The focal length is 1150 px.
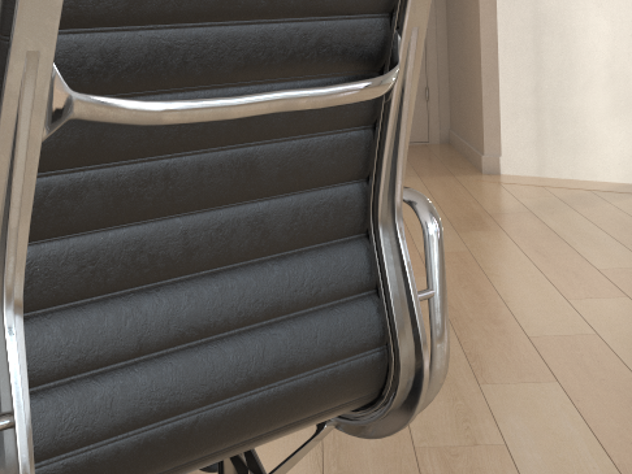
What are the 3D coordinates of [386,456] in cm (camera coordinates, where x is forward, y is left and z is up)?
(229, -14, -42)

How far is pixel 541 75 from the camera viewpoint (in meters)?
6.22

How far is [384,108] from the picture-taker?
3.75 feet

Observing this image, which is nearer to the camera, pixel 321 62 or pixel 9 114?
pixel 9 114

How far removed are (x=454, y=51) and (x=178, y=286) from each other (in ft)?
20.7

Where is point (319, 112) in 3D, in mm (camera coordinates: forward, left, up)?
(1085, -3, 118)

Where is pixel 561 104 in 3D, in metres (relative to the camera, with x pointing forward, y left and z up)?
(6.38, -1.35, 0.73)

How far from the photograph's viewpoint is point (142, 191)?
3.17ft

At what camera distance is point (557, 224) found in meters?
4.61

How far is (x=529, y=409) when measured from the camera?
2.52 metres

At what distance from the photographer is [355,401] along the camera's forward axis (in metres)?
1.21

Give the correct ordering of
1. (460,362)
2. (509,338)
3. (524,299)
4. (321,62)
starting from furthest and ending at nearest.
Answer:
1. (524,299)
2. (509,338)
3. (460,362)
4. (321,62)

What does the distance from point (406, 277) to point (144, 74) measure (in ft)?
1.30

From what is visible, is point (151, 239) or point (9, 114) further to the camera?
point (151, 239)

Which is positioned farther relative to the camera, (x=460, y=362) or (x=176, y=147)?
(x=460, y=362)

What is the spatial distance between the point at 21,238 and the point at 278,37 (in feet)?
0.96

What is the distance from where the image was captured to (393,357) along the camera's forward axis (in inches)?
47.8

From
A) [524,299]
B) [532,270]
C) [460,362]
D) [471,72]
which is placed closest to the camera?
[460,362]

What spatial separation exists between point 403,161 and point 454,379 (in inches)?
63.8

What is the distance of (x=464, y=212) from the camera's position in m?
4.97

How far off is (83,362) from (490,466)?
140 centimetres

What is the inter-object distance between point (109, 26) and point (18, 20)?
9 cm

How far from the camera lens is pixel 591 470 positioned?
2182mm
